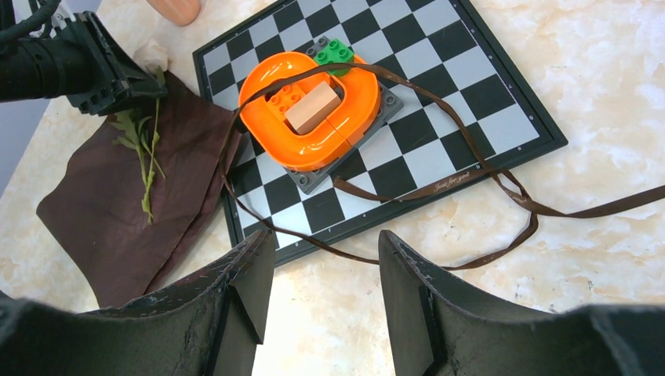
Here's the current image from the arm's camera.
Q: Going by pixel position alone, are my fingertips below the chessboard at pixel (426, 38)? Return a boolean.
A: True.
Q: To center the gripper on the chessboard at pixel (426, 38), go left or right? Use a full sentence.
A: For alignment with the chessboard at pixel (426, 38), the direction of travel is right.
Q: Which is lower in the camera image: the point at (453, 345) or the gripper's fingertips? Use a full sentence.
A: In the camera image, the point at (453, 345) appears lower than the gripper's fingertips.
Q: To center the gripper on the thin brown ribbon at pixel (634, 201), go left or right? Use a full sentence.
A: For alignment with the thin brown ribbon at pixel (634, 201), the direction of travel is right.
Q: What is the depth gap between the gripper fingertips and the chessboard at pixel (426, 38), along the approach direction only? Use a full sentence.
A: Projected onto the approach axis, the distance from the fingertips to the chessboard at pixel (426, 38) comes to 254 mm.
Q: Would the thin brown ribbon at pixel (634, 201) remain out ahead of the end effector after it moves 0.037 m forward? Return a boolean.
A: true
